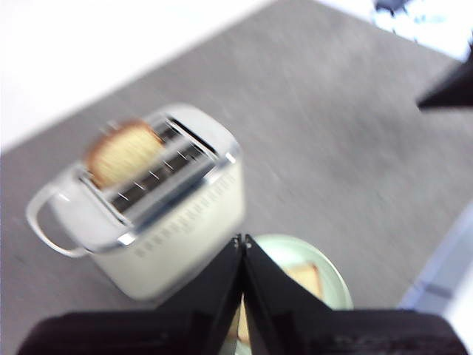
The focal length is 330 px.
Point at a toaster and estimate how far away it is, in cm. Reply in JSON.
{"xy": [151, 229], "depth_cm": 40.7}
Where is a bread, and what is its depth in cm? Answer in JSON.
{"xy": [127, 151], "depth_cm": 44.8}
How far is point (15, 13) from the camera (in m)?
0.615
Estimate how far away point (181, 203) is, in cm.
41.9
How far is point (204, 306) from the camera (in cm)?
8.0
